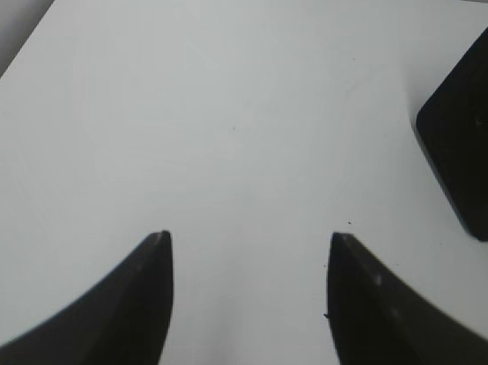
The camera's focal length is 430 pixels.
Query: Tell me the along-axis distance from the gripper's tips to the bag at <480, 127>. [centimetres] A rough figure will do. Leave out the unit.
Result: 26
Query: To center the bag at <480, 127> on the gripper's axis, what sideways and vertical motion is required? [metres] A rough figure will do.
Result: 0.20 to the right, 0.04 down
